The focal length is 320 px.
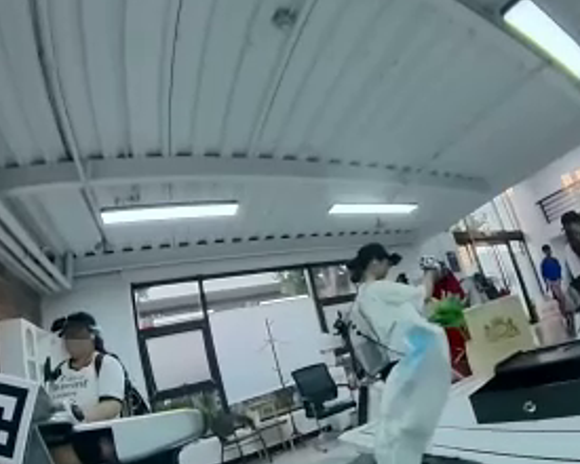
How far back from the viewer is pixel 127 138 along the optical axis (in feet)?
8.466

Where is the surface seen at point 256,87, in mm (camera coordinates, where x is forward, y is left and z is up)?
(2392, 279, 1060)

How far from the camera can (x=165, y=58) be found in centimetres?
202.9

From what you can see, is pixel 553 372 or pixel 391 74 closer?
pixel 553 372

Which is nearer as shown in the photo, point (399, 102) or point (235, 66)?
point (235, 66)

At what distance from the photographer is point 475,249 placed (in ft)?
16.455

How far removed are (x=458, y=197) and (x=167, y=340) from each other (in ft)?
15.356

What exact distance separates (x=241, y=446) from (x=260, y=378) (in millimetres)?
1046

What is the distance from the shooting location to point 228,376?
4.324m

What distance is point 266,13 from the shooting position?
1.863 meters

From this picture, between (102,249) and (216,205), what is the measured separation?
2.108 meters

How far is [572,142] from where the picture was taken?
2.949m

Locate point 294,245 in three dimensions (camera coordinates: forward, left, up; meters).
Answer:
(5.103, -0.060, -0.211)

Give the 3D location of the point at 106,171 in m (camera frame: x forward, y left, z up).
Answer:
(2.687, 1.534, 0.523)

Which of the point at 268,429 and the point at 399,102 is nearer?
the point at 399,102

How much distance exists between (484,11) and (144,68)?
7.369 feet

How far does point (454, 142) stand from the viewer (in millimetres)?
3308

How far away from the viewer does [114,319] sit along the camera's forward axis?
13.978 feet

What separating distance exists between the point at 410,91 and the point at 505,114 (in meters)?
1.262

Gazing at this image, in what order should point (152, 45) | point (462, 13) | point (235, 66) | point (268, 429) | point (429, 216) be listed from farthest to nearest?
1. point (429, 216)
2. point (268, 429)
3. point (235, 66)
4. point (152, 45)
5. point (462, 13)

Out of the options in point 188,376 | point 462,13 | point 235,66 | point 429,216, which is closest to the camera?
point 462,13

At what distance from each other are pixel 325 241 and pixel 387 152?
87.90 inches

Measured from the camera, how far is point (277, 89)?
243.8 cm
